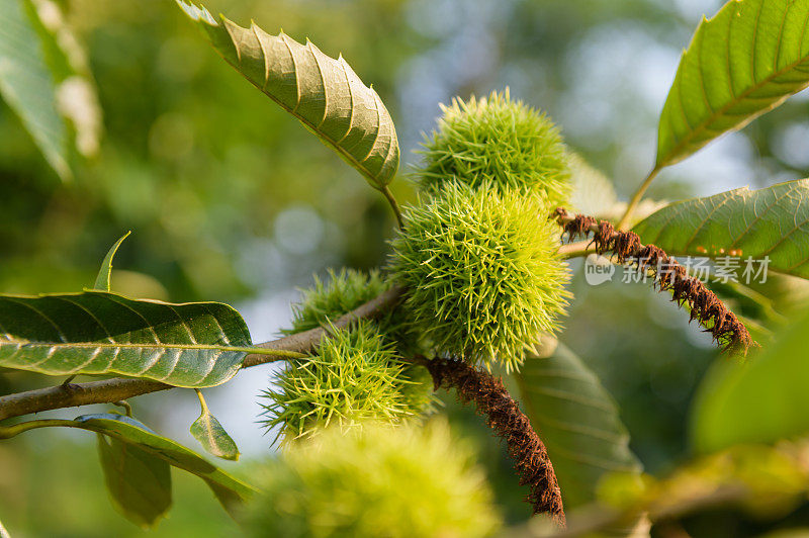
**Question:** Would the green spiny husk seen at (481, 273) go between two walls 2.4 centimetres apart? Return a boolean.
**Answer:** false

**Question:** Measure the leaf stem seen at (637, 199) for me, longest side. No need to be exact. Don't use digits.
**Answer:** three centimetres

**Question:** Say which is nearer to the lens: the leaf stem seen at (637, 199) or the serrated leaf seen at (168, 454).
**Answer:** the serrated leaf

